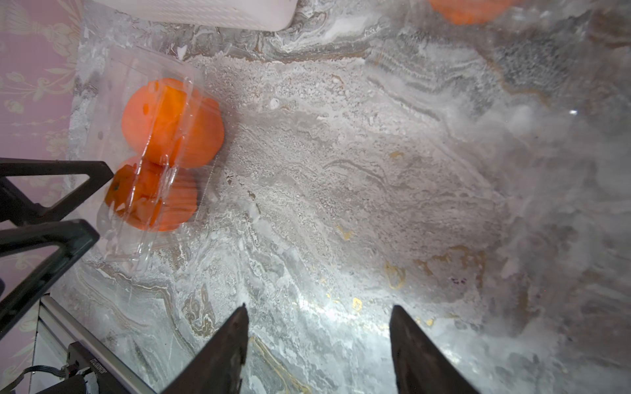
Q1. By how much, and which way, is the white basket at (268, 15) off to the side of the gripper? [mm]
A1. 39 to the left

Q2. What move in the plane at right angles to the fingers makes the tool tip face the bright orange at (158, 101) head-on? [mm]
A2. 121 to the left / 71 up

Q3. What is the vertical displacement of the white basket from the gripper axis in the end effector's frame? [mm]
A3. 127 up

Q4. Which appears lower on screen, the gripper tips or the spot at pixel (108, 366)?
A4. the spot at pixel (108, 366)

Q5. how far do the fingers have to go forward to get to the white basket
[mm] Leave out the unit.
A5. 151

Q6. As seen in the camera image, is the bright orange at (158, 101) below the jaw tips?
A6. no

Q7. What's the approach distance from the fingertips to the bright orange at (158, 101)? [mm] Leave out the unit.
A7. 116

